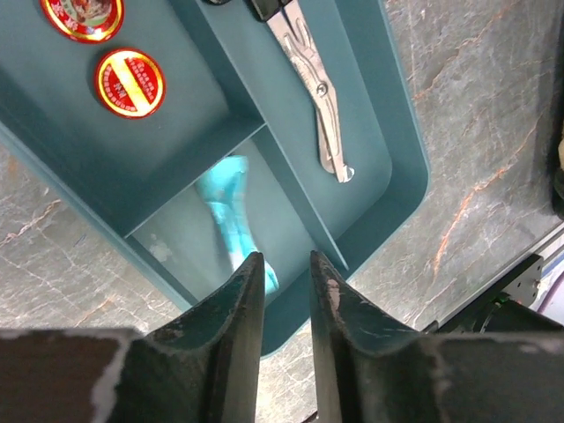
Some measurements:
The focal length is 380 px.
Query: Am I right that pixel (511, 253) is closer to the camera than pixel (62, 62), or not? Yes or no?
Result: no
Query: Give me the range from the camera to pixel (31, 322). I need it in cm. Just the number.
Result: 16.1
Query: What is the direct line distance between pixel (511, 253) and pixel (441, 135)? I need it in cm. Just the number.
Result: 20.5
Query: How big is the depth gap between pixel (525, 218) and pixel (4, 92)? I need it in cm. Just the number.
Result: 25.5
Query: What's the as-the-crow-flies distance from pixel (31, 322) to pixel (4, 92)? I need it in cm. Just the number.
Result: 9.3
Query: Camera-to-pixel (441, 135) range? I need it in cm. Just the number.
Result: 26.8
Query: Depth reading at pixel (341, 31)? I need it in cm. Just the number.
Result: 19.5
